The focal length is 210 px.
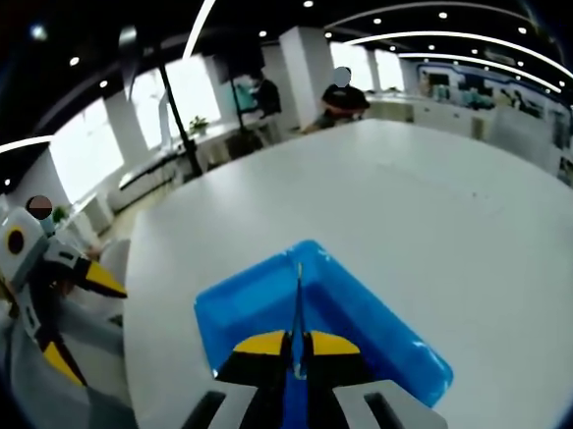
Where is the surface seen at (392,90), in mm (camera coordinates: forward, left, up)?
(4228, -2708, 3319)

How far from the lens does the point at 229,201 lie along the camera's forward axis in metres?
0.436

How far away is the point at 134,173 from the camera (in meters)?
0.677

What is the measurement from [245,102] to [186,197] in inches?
59.66

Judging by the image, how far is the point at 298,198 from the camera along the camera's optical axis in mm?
380

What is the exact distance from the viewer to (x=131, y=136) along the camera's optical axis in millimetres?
2921

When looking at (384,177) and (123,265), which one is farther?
(123,265)

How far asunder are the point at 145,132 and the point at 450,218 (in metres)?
4.337

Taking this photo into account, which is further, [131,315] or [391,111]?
[391,111]

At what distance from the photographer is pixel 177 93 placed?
305.3cm

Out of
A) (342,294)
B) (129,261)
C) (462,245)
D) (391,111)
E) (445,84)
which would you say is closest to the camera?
(342,294)

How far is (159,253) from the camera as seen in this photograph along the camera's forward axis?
33.1 cm

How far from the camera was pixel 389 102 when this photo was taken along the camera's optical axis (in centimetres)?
260.9

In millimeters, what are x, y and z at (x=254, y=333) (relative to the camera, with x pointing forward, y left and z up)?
(173, 32, -112)

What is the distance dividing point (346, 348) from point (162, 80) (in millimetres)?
1025

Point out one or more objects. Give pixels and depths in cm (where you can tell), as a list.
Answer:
- tweezers [299, 304]
- container [385, 334]: 11.6 cm

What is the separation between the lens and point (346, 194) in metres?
0.355

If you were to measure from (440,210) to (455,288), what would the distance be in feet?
0.495
